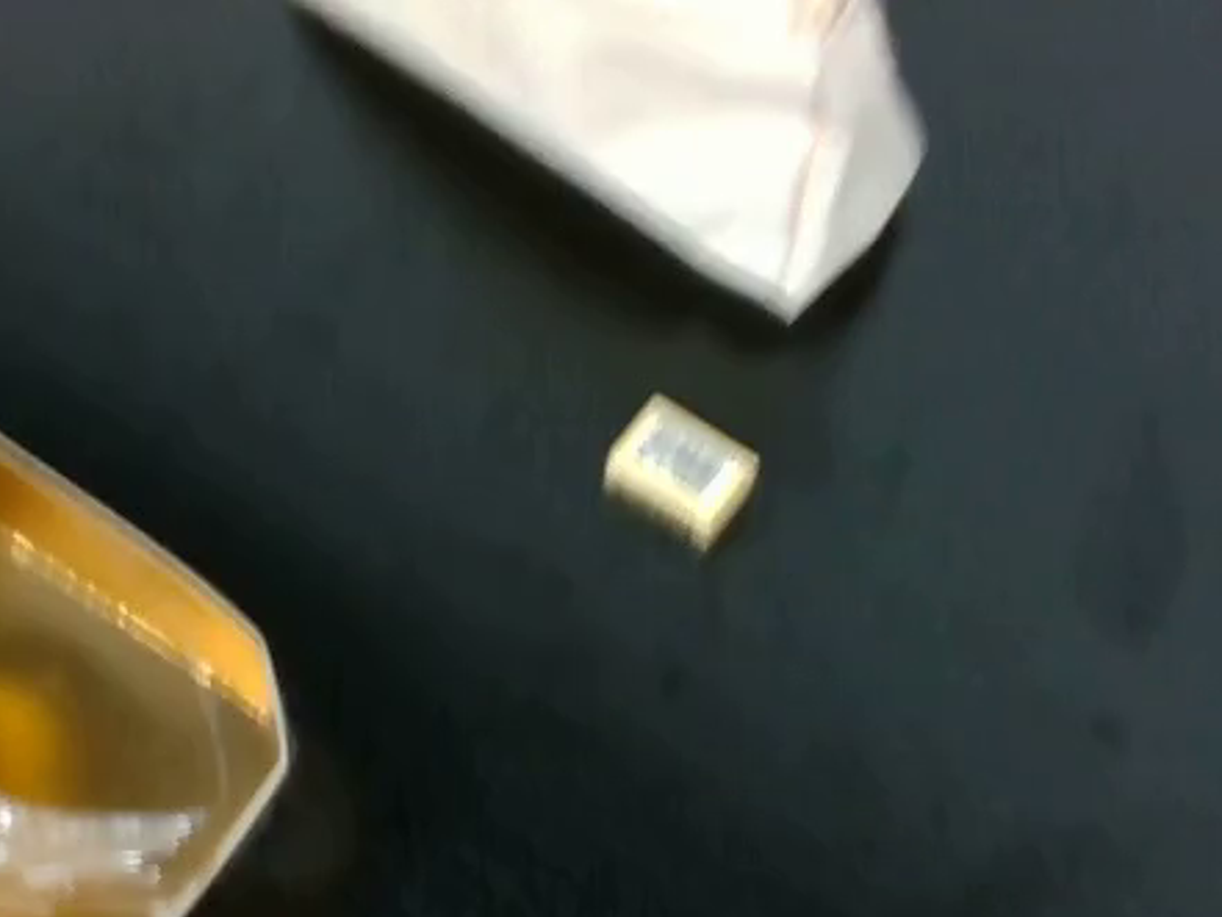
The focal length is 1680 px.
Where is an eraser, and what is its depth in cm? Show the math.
Pixel: (680, 469)
Endpoints: (621, 435), (739, 509)
Apparent span = √((739 - 621)² + (509 - 435)²) = 139 px
Real span ≈ 3.7 cm
Distance from the camera = focal length · real span / apparent span = 1680 · 3.7 / 139 = 44.7 cm
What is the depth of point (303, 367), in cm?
45.9
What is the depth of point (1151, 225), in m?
0.478
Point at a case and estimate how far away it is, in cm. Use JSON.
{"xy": [674, 112], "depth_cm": 45.2}
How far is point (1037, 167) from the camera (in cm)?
48.5
